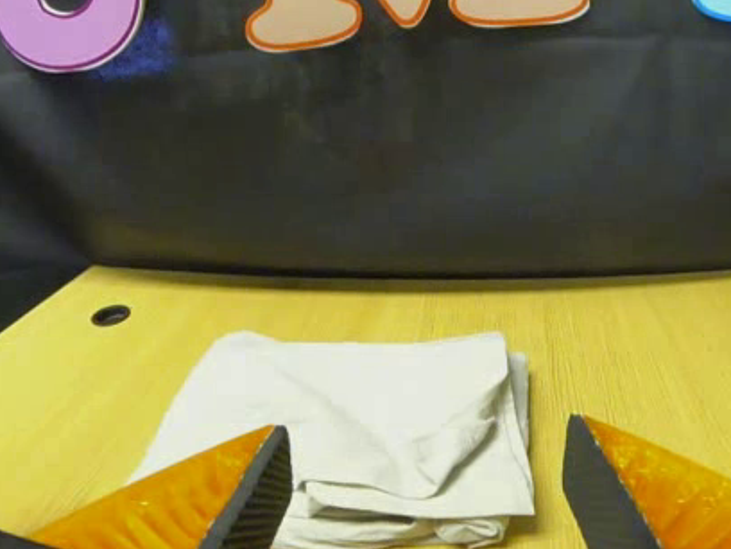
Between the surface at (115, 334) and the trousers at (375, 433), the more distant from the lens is the surface at (115, 334).
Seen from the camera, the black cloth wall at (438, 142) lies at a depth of 61.8 cm.
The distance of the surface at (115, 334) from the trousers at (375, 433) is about 41.6 cm.
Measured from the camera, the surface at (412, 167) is 64.3 cm away.
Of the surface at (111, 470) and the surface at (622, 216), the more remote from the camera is the surface at (622, 216).
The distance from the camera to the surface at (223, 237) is 74.9 cm.
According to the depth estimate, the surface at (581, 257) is 67.3 cm from the camera.
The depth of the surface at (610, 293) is 64.9 cm.
